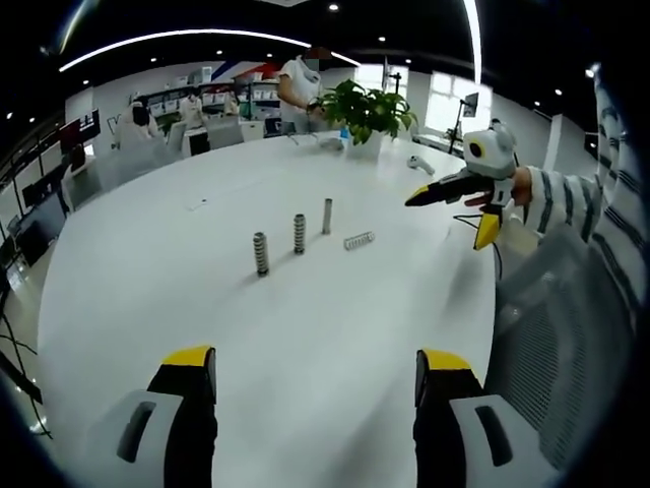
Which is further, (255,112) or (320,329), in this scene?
(255,112)

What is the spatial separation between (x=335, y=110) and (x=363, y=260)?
711mm

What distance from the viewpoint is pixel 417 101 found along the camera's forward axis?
402.6 centimetres

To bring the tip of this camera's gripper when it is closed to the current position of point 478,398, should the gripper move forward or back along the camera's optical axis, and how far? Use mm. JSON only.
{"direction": "back", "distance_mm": 64}

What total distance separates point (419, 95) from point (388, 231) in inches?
230.16

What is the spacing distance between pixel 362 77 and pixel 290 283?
256.13 inches

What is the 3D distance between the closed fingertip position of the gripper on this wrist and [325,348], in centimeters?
8.5

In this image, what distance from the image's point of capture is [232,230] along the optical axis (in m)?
0.343

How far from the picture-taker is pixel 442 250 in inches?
13.12

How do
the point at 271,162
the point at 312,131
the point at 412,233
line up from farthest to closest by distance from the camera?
the point at 312,131, the point at 271,162, the point at 412,233

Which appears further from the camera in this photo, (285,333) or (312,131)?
(312,131)

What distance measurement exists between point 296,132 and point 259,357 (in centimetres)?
158.6

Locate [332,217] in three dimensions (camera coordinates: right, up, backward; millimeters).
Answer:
(23, 68, -394)

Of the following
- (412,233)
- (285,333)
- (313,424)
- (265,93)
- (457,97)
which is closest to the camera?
(313,424)

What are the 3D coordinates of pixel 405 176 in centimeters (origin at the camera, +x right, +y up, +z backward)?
(29.3, 26.5, -66.3)

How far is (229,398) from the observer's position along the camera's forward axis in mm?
144

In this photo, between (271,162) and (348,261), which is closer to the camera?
(348,261)

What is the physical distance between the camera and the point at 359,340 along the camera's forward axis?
0.202 metres

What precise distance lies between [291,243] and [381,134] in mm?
690

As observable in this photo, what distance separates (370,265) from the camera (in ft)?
0.960

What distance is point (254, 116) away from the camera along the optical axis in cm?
356.2

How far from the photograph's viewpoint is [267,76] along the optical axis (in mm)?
4210

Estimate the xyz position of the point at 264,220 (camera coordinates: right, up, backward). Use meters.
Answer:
(-0.099, 0.060, -0.372)

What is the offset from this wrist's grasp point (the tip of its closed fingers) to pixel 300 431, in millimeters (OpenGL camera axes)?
(-20, -84, -13)

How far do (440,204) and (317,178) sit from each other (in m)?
0.342

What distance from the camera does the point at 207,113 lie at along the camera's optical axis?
160.35 inches

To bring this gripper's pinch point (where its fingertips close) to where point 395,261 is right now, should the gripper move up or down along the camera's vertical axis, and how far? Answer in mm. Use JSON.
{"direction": "up", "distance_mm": 47}
